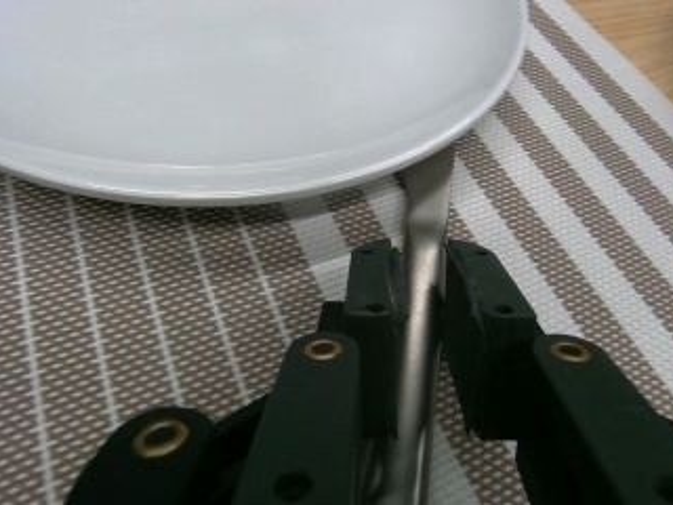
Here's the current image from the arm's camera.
Query: how far away is the striped placemat near (87, 306) from the camera in this shot
Round it. Tell me briefly.
Result: Around 0.11 meters.
Query: Is the separation between the small white plate near (213, 85) and the camera under 0.08 meters?
Result: No
Query: distance the striped placemat near (87, 306) and the small white plate near (213, 85)
Round it. Tell me briefly.
Result: roughly 0.08 meters
Query: Quick one: depth of the spot at (646, 266)? Round it. Tell me briefly.
Result: Estimated at 0.12 meters.
Query: Is the spot at (600, 120) nearer to the point the photo was taken from than the spot at (406, 173)?
Result: No
Query: Please report the distance between the lens and the spot at (644, 192). Round it. Tell me briefly.
Result: Roughly 0.14 meters.
Query: For the spot at (5, 234) and the spot at (463, 356), whose distance to the camera is larger? Tell me briefly.
Result: The spot at (5, 234) is more distant.
